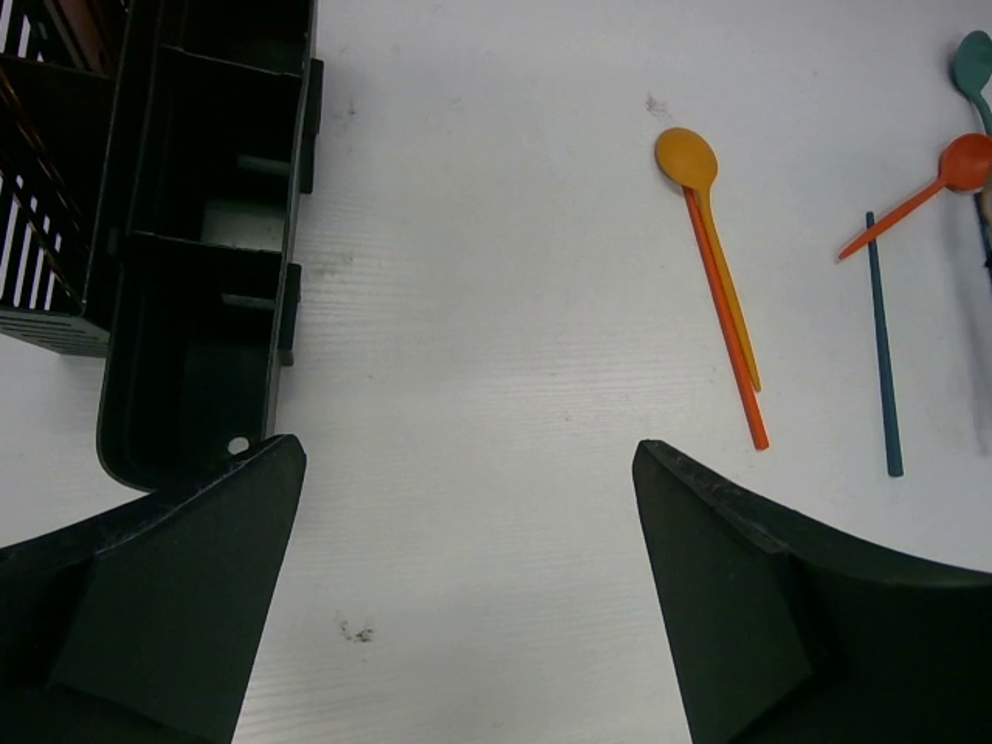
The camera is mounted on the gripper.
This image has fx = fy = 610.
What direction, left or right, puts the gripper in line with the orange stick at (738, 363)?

Horizontally, the orange stick at (738, 363) is offset from the gripper to the right.

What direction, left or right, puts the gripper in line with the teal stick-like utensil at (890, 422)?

Horizontally, the teal stick-like utensil at (890, 422) is offset from the gripper to the right.

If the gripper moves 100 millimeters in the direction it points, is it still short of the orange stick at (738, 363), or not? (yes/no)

Yes.

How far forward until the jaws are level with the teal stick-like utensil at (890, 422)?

In the gripper's forward direction, the gap from the tips to the teal stick-like utensil at (890, 422) measures 15.9 centimeters.

